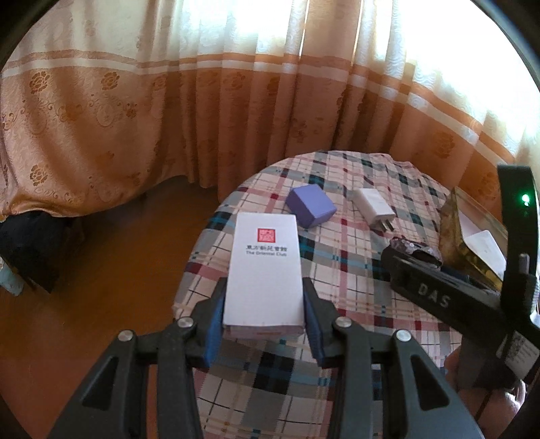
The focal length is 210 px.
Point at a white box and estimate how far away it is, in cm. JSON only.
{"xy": [265, 291], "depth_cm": 10.2}
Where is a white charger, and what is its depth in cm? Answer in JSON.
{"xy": [370, 202], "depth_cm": 21.3}
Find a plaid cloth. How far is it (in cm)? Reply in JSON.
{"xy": [261, 389], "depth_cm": 9.4}
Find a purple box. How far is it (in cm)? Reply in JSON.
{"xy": [312, 206], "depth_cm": 18.9}
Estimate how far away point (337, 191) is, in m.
0.242
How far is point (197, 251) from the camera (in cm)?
15.9
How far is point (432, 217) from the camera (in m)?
0.244
